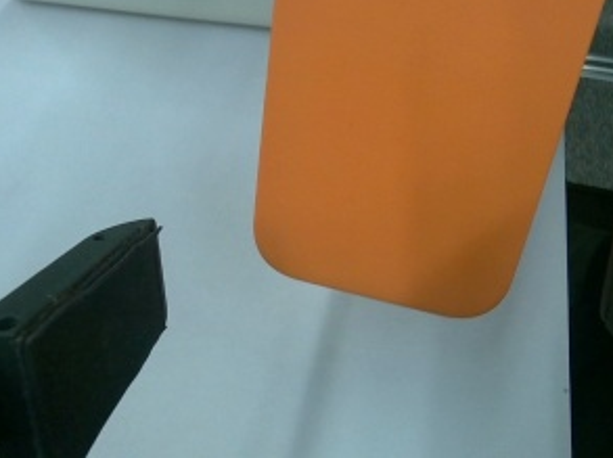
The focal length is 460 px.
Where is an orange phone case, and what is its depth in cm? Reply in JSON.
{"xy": [427, 47], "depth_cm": 9.4}
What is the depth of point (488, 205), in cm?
10.3
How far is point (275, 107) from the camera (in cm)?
10.6
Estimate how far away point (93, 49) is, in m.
0.297
